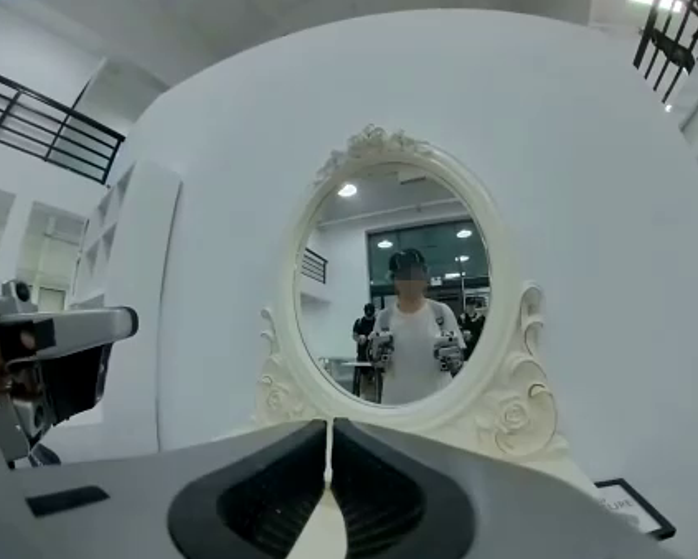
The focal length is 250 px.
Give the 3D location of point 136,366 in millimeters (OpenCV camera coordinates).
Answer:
(-860, 345, 776)

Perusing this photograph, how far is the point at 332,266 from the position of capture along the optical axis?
24.50 inches

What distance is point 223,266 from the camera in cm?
77.6

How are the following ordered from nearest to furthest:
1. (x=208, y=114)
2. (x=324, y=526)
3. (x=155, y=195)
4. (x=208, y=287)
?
(x=324, y=526), (x=208, y=287), (x=155, y=195), (x=208, y=114)

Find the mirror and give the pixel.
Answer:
[403, 302]

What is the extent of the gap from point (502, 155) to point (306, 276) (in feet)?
1.794

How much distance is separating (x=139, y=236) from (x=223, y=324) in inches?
24.13

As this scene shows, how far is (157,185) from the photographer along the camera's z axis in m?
0.953

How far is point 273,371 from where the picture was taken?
572 millimetres

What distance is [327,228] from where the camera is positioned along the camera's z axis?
0.648m

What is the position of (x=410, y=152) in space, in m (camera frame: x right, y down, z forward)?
(0.143, -0.297, 0.544)

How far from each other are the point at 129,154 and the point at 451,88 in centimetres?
287.4

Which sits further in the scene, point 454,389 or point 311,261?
point 311,261

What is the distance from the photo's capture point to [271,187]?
2.475 ft

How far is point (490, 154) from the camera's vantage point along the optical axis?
0.484 metres

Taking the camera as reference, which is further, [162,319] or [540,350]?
[162,319]

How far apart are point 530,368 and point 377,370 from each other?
0.302m

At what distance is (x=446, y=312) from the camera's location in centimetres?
48.8
